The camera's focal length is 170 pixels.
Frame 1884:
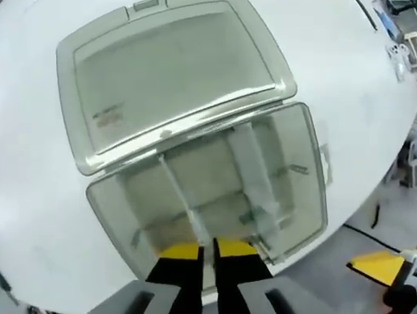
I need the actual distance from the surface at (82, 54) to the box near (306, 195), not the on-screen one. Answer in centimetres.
Roughly 23.1 cm.
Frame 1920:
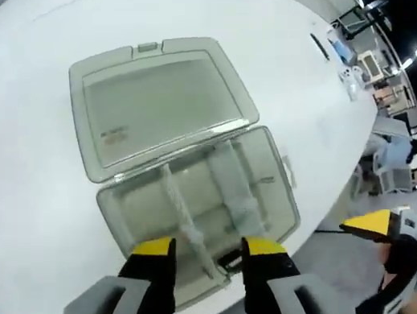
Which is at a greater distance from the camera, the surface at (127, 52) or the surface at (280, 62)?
The surface at (280, 62).
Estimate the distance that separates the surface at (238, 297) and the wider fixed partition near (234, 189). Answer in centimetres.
Roughly 15.4 cm.
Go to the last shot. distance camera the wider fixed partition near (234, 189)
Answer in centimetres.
Roughly 15.6 cm.
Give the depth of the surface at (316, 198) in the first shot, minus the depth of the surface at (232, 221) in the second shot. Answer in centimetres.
-5.5 cm.
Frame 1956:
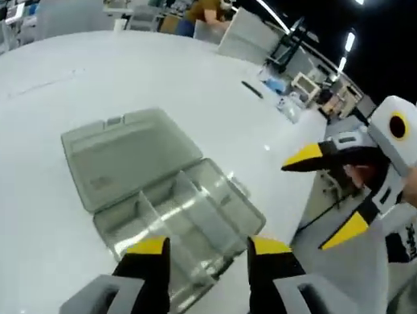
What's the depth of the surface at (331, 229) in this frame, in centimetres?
Roughly 22.6 cm.
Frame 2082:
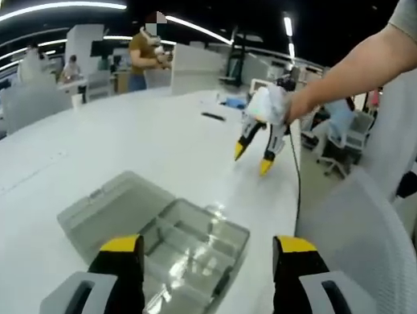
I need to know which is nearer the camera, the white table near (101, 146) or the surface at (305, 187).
The white table near (101, 146).
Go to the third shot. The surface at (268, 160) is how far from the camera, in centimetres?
Roughly 37.2 cm.
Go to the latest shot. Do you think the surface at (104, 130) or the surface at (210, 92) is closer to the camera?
The surface at (104, 130).
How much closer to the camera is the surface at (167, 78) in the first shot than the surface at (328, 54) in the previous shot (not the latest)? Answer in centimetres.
310.8 cm.
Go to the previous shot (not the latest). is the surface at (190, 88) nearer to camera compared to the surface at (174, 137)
Nope.
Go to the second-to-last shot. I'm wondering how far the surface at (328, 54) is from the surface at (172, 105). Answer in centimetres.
Roughly 530.6 cm.
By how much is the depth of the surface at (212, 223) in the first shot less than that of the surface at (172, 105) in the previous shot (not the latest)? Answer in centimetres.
20.7 cm.
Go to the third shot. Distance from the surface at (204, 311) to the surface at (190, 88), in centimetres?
Roughly 47.8 cm.
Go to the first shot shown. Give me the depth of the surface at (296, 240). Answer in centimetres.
Roughly 12.3 cm.
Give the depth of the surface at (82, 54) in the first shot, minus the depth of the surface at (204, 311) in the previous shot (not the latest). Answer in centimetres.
-4.0 cm.
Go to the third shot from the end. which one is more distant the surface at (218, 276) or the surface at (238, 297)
The surface at (238, 297).
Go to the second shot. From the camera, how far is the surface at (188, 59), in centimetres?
Roughly 17.6 cm.
